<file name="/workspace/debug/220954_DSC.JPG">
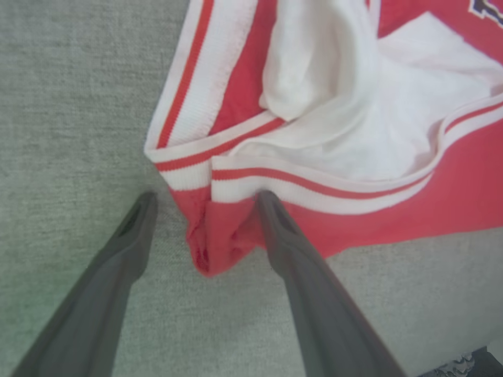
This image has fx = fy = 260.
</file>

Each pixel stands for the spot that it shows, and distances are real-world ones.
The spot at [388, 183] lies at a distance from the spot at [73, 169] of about 5 in.
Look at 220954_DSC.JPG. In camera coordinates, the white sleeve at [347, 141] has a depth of 4 in.
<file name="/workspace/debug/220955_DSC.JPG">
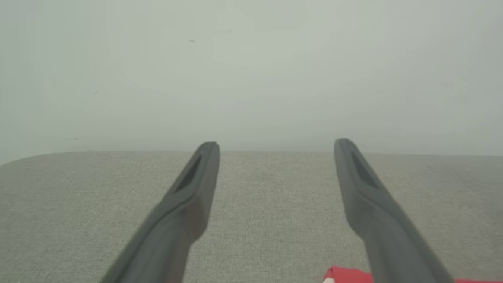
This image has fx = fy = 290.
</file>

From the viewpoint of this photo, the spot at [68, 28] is 24 in away.
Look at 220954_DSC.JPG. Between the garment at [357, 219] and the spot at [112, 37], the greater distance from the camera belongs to the garment at [357, 219].
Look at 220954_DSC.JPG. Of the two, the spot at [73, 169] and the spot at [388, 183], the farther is the spot at [388, 183].
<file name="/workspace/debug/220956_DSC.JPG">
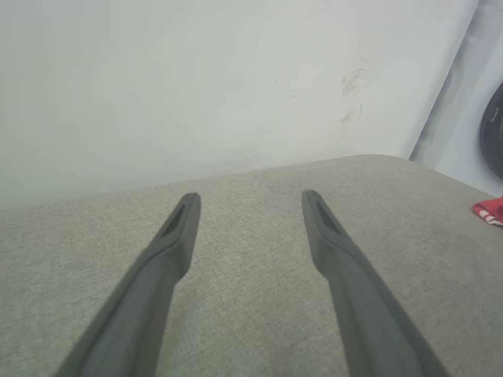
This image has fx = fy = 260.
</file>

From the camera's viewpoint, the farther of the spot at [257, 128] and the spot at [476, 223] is the spot at [257, 128].
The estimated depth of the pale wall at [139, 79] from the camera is 15 in.
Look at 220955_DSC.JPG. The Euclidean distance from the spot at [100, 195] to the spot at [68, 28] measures 15 in.
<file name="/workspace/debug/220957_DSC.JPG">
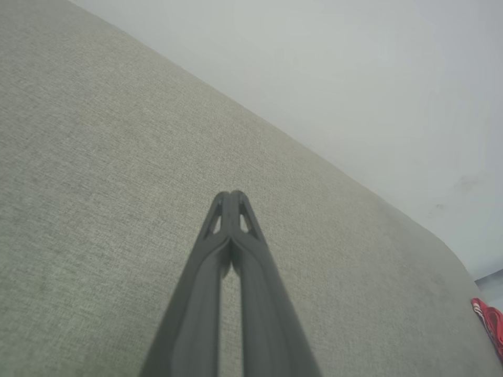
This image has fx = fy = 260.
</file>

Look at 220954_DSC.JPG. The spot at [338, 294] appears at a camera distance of 3 in.
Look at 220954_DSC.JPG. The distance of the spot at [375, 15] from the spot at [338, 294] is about 5 in.
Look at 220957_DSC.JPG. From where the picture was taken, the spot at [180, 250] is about 8 in away.
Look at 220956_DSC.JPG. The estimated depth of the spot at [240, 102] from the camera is 19 in.
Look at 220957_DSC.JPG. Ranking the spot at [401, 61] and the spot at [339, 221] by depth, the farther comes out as the spot at [401, 61].
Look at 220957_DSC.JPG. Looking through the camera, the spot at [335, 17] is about 20 in away.
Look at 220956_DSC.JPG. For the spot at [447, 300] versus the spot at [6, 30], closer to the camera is the spot at [447, 300].
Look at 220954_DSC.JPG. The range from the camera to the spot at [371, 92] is 4 in.
